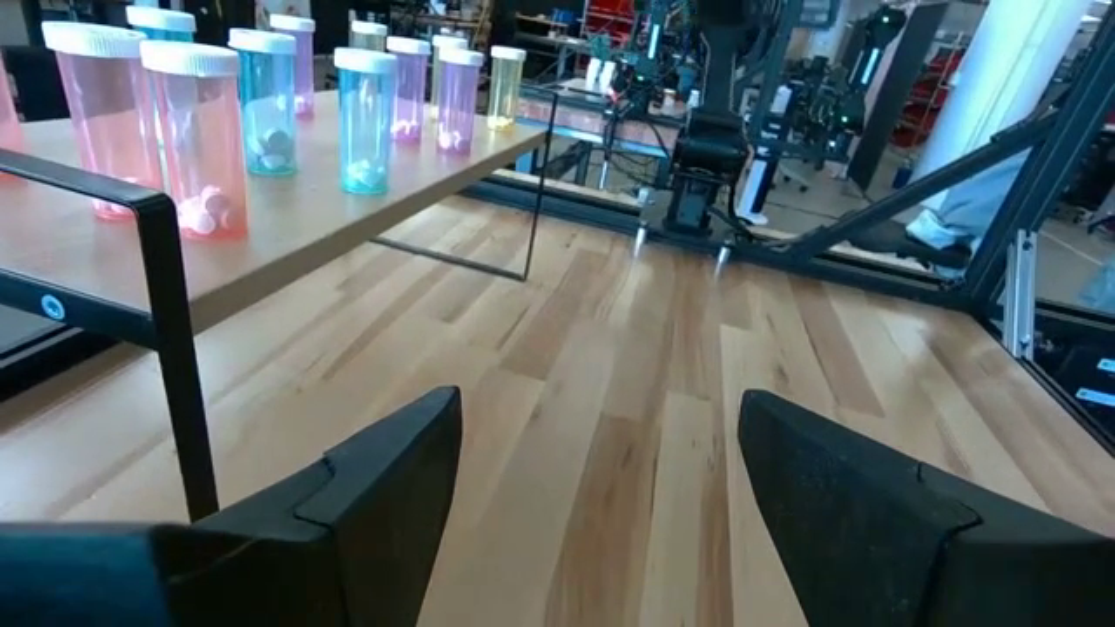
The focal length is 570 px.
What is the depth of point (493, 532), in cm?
28.9
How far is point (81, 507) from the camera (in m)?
0.259
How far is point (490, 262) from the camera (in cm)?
58.4
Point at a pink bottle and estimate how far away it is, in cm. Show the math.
Location: (195, 68)
Endpoints: (189, 43), (201, 238)
Apparent span = sqrt((201 - 189)**2 + (238 - 43)**2) = 195 px
Physical span ~ 6.1 cm
Depth = focal length * physical span / apparent span = 570 * 6.1 / 195 = 17.8 cm
